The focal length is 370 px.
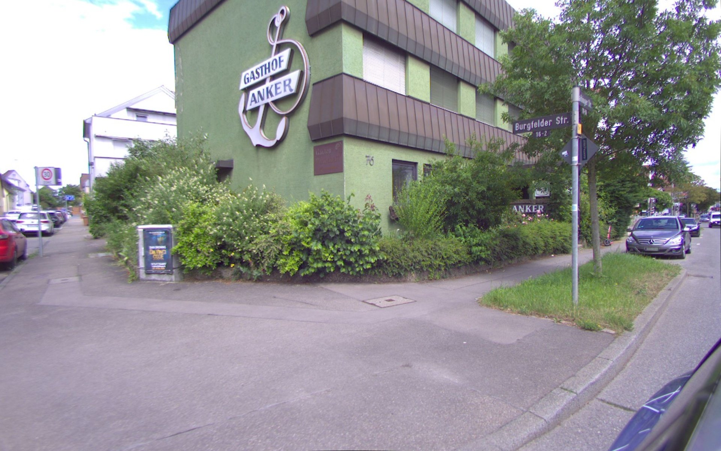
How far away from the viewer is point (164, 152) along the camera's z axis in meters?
10.4

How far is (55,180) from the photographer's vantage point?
12602mm

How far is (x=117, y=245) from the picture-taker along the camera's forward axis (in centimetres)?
1079

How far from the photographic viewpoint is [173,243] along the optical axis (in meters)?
7.50

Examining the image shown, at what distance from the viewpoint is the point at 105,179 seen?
12184 mm

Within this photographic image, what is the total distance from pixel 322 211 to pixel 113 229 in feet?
23.9

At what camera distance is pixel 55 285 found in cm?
773

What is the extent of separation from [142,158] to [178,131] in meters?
3.56

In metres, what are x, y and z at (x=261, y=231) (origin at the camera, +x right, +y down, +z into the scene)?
(-1.91, 0.20, 7.55)

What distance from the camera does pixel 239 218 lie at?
7180 mm

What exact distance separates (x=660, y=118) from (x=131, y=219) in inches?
432

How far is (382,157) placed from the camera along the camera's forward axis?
35.7 ft

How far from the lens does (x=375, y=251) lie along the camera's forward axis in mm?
7636

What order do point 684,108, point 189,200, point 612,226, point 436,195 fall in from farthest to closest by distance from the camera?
point 612,226
point 436,195
point 189,200
point 684,108

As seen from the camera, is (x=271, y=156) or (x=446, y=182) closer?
(x=446, y=182)

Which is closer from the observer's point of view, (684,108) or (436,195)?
(684,108)

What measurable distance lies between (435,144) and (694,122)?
7251mm

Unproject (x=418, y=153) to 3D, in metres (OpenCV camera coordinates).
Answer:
(2.06, -2.13, 12.20)

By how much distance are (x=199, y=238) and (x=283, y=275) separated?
183 cm

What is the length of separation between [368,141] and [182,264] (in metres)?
5.69

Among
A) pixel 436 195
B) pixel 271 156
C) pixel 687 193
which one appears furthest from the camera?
pixel 687 193

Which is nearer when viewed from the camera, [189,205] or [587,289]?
[587,289]

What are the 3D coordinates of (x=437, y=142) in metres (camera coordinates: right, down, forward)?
(2.80, -2.60, 12.76)
